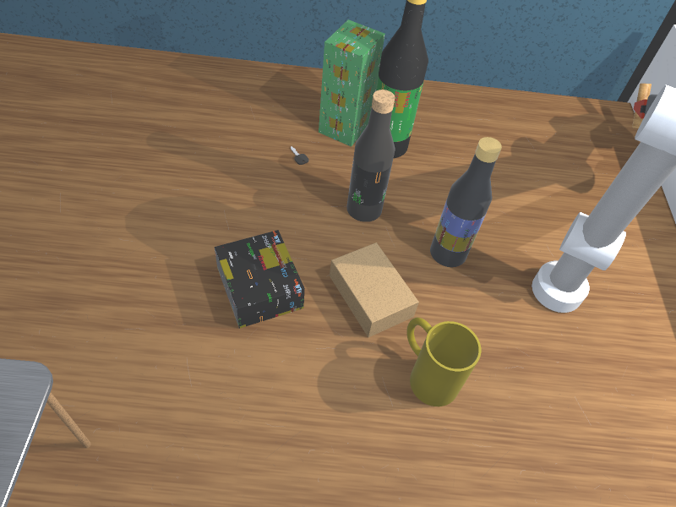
(1) Give the depth of the mug at (449, 352) relative to the camera. (in cm) Use a full sentence.
Solution: From the lens, the mug at (449, 352) is about 77.2 cm away.
(2) Give the depth of the box at (373, 289) relative to the camera. (in cm) Use a full sentence.
Solution: From the lens, the box at (373, 289) is about 81.8 cm away.
(3) Give the depth of point (597, 280) relative to the camera. (in cm) Use a full sentence.
Solution: From the lens, point (597, 280) is about 91.5 cm away.
(4) Give the depth of point (91, 158) relative to the camera. (in cm) Use a full sentence.
Solution: From the lens, point (91, 158) is about 98.6 cm away.
(5) Give the depth of point (553, 269) relative to the camera. (in cm) Use a full sentence.
Solution: From the lens, point (553, 269) is about 85.5 cm away.
